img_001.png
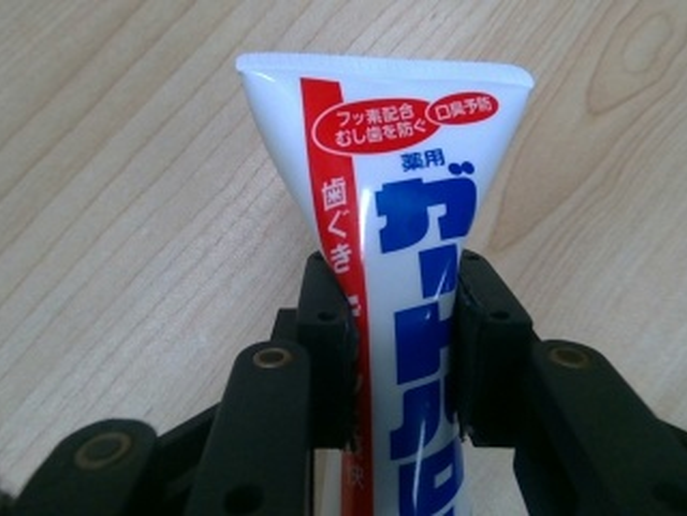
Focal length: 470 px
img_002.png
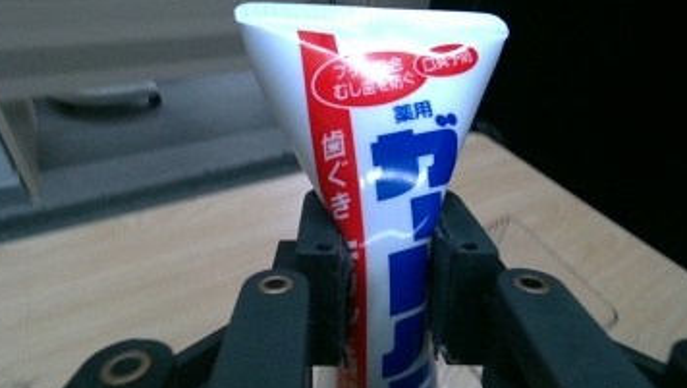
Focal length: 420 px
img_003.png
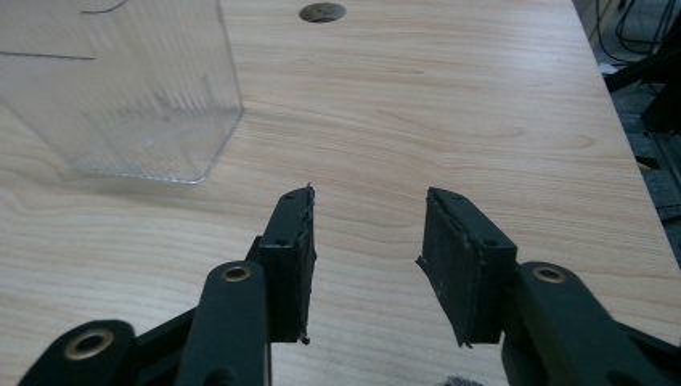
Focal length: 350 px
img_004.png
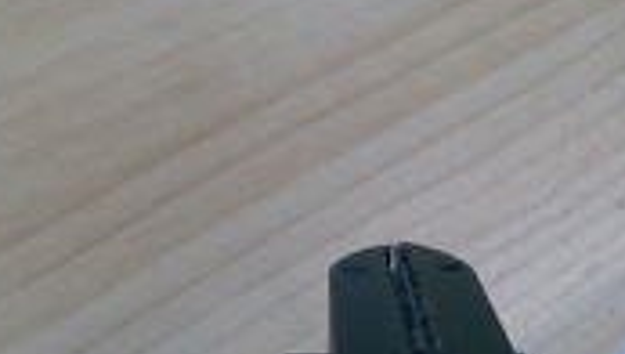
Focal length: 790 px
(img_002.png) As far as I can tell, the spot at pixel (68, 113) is 174.9 centimetres from the camera.
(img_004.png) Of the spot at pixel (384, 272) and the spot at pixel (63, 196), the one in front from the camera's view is the spot at pixel (384, 272).
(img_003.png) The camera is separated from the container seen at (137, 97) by 17.0 centimetres.
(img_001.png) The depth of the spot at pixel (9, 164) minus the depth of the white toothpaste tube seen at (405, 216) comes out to 5.4 centimetres.
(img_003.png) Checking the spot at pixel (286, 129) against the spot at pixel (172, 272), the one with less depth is the spot at pixel (172, 272).
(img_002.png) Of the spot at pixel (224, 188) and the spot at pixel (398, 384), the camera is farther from the spot at pixel (224, 188).
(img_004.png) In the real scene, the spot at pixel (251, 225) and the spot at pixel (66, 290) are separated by 4.1 centimetres, point to point.
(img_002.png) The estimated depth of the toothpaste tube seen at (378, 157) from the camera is 8.3 centimetres.
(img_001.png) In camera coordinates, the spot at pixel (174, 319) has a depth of 13.5 centimetres.
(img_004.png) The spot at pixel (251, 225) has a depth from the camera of 16.9 centimetres.
